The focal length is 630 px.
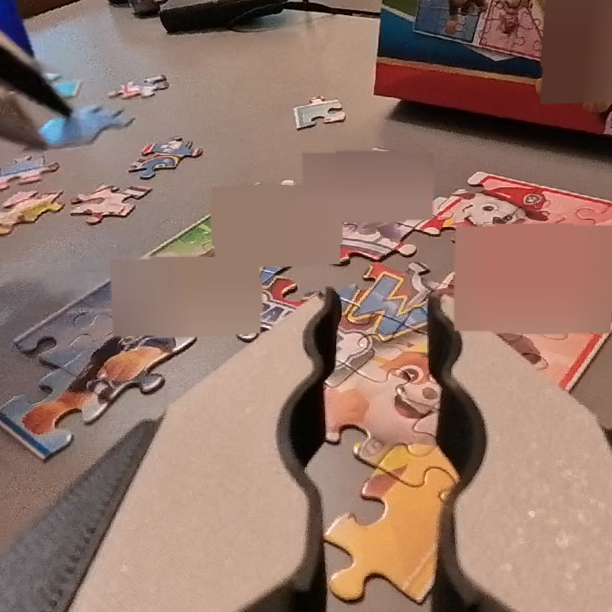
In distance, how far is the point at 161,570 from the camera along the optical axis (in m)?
0.072

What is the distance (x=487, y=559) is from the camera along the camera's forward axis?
6.9 centimetres

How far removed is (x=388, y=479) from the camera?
8.27 inches

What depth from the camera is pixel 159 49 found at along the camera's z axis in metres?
0.660

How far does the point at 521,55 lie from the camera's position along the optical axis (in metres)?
0.362

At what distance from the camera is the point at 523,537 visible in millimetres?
71
